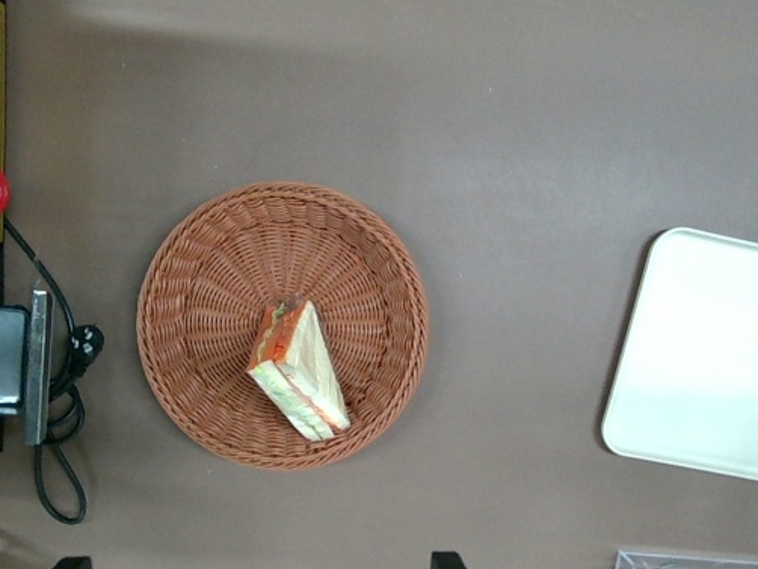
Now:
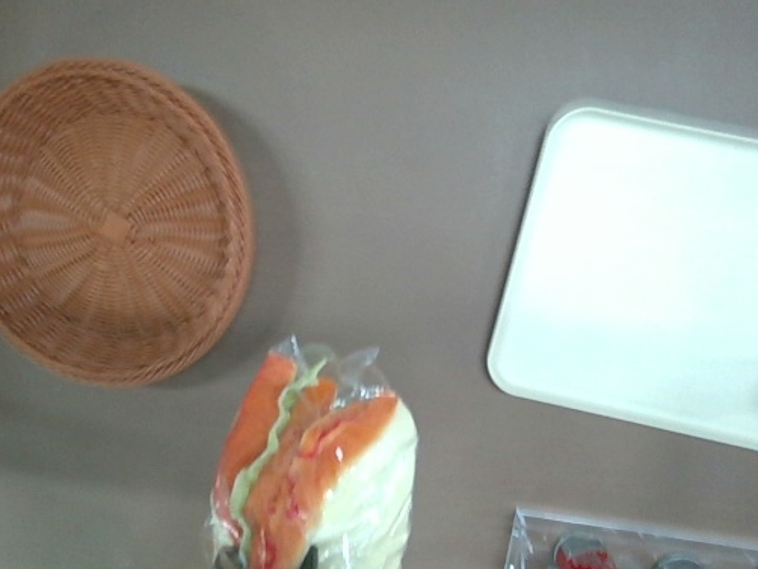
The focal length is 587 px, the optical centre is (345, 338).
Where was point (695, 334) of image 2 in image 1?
[756, 400]
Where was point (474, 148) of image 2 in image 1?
[592, 256]
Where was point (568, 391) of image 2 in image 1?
[662, 450]
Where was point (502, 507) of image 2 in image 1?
[605, 550]
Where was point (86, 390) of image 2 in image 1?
[239, 471]
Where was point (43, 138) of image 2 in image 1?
[221, 244]
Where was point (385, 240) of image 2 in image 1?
[519, 331]
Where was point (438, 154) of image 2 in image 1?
[563, 261]
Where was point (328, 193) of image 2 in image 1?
[472, 292]
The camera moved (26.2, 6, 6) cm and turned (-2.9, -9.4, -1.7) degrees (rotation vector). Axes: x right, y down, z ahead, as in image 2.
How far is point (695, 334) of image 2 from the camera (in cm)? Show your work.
Match in image 1: (756, 400)
Lens distortion: small
Without the rotation = (756, 400) rotated by (2.9, 9.4, 1.7) degrees = (915, 392)
Shift in x = 915 - 695 = 220 px
Pixels from centre = 915 - 345 = 570 px
Depth = (focal length * move right - pixels from centre * move ahead) / shift = (587 * 26.2 - 570 * 6) / 220 = (15379.4 - 3420) / 220 = 11959.4 / 220 = 54.4 cm
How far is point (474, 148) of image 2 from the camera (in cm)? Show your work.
Match in image 1: (592, 256)
Lens distortion: small
Without the rotation = (592, 256) rotated by (2.9, 9.4, 1.7) degrees = (721, 226)
Shift in x = 721 - 474 = 247 px
Pixels from centre = 721 - 345 = 376 px
Depth = (focal length * move right - pixels from centre * move ahead) / shift = (587 * 26.2 - 376 * 6) / 247 = (15379.4 - 2256) / 247 = 13123.4 / 247 = 53.1 cm
